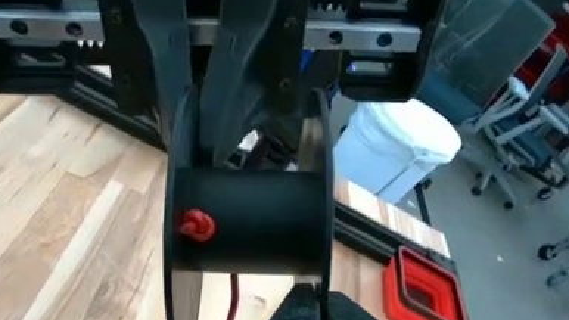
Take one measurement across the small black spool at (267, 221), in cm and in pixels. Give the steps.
Physical span ≈ 4.0 cm
Edge pixels: (165, 221), (332, 221)
Span in pixels = 332 - 165 = 167 px
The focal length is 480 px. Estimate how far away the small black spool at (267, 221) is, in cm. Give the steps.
Distance from the camera = focal length * physical span / span in pixels = 480 * 4.0 / 167 = 11.5 cm
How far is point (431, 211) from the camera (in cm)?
287.8
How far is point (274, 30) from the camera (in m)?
0.162
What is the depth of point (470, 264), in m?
2.681
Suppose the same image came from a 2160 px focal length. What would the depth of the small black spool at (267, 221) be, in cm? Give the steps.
Distance from the camera = focal length * physical span / span in pixels = 2160 * 4.0 / 167 = 51.7 cm
